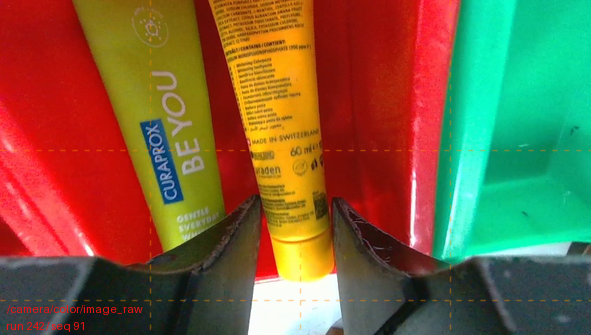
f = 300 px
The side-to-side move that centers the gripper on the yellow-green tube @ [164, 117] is 0.05 m left.
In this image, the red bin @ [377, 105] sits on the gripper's right.
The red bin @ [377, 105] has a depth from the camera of 0.11 m.
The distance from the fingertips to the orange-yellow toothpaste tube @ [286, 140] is 0.04 m.
